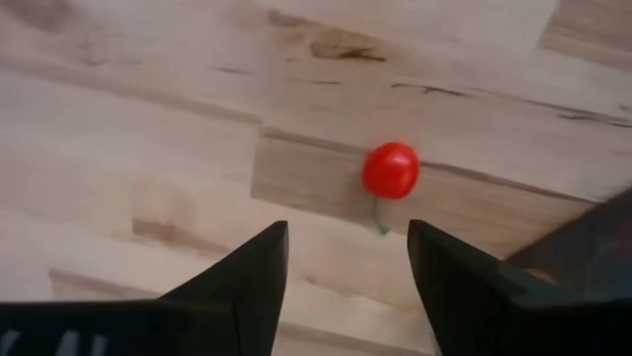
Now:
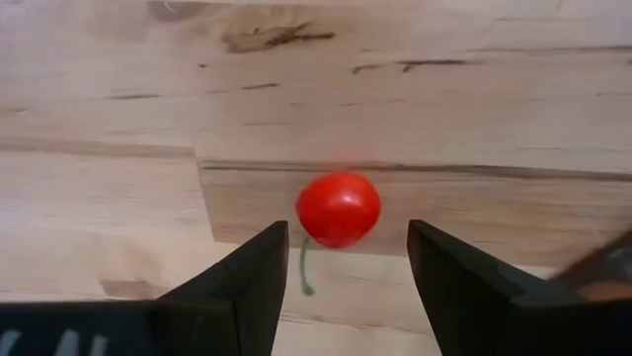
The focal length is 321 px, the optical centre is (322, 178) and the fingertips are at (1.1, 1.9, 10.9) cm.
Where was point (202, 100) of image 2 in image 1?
[282, 84]
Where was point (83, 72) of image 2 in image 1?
[200, 45]
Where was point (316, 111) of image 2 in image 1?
[360, 108]
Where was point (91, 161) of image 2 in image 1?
[174, 113]
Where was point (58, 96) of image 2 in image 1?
[172, 58]
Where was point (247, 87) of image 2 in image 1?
[317, 81]
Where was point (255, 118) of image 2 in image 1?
[316, 104]
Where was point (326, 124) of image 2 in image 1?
[365, 118]
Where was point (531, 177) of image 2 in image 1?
[491, 182]
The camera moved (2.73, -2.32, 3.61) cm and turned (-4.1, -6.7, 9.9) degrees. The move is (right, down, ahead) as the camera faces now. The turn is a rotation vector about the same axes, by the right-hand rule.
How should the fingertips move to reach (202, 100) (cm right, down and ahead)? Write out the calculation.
Match in image 1: (282, 84)
Lens distortion: small
Without the rotation = (282, 84) rotated by (4.1, 6.7, -9.9) degrees = (301, 65)
Shift in x = 301 - 202 = 99 px
Pixels from centre = 301 - 322 = -21 px
Depth = (focal length · move right - pixels from centre · move ahead) / shift = (321 · 2.73 - (-21) · 3.61) / 99 = (876.33 - (-75.81)) / 99 = 952.14 / 99 = 9.6 cm
Right of the camera = (x - centre x) · depth / focal length = (202 - 322) · 9.6 / 321 = -3.6 cm
Down from the camera = (y - centre y) · depth / focal length = (100 - 178) · 9.6 / 321 = -2.3 cm
Offset = (right, down, depth) - fingertips = (-3.6, -2.3, 9.6) - (1.1, 1.9, 10.9) = (-4.7, -4.2, -1.3) cm
Between the fingers? no
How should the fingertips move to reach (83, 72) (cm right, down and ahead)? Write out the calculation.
Match in image 1: (200, 45)
Lens distortion: small
Without the rotation = (200, 45) rotated by (4.1, 6.7, -9.9) degrees = (216, 43)
Shift in x = 216 - 83 = 133 px
Pixels from centre = 216 - 322 = -106 px
Depth = (focal length · move right - pixels from centre · move ahead) / shift = (321 · 2.73 - (-106) · 3.61) / 133 = (876.33 - (-382.66)) / 133 = 1258.99 / 133 = 9.5 cm
Right of the camera ≈ -7.2 cm
Down from the camera ≈ -3.2 cm
Offset = (right, down, depth) - fingertips = (-7.2, -3.2, 9.5) - (1.1, 1.9, 10.9) = (-8.3, -5.1, -1.4) cm
Between the fingers? no
